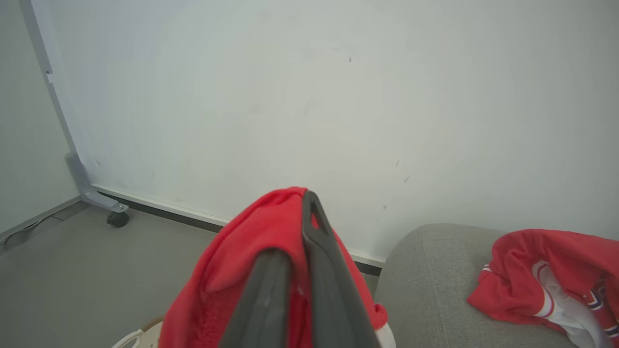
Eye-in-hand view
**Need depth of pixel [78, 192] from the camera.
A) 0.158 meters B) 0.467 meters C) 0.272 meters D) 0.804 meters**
D)

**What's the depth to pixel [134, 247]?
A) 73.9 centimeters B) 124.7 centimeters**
A)

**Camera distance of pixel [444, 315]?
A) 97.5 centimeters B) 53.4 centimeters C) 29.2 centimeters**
C)

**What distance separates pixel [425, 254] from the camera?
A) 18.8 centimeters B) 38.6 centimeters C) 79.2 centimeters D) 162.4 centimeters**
B)

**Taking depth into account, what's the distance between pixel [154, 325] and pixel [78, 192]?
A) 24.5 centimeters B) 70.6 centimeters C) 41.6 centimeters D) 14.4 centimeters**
B)

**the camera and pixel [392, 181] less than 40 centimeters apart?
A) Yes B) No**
B)

